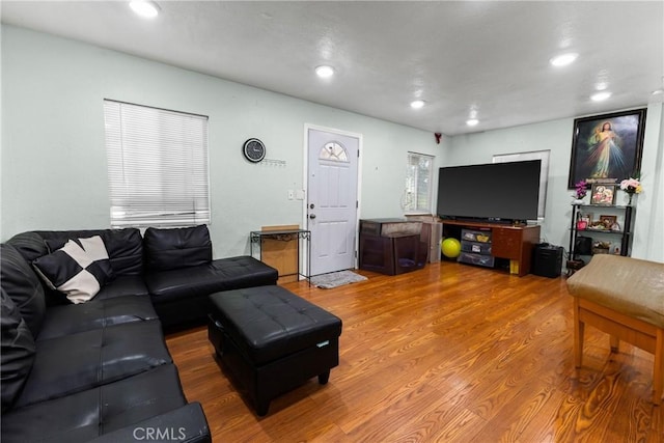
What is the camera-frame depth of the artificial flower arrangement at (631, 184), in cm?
374.8
